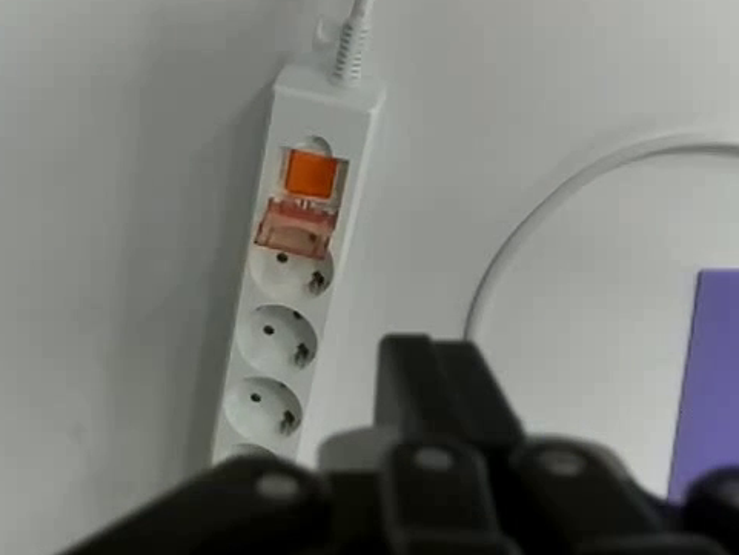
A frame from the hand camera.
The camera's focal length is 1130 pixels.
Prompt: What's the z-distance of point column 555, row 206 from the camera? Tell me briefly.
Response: It's 21 inches away.

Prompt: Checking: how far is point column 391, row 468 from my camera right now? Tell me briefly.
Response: 5 inches, roughly.

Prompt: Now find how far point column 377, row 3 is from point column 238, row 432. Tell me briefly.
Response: Around 9 inches.

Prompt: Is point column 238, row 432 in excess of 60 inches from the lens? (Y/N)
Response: N

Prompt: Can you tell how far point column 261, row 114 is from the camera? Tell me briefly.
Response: Somewhere near 21 inches.

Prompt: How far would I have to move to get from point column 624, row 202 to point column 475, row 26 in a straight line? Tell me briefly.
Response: I get 4 inches.

